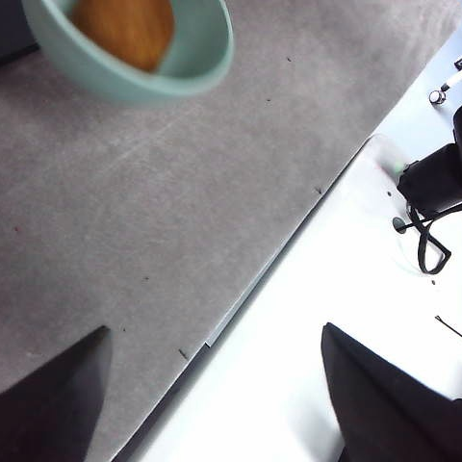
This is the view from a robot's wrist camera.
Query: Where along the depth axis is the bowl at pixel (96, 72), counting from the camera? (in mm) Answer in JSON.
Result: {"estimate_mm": 244}
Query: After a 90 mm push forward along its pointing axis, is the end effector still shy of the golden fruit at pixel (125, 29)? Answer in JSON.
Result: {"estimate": true}
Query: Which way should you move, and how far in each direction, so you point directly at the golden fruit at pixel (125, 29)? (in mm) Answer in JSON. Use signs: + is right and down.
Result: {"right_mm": -58, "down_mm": -93}
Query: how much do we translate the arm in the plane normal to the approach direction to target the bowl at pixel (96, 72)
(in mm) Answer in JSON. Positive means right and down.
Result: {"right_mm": -69, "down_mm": -68}
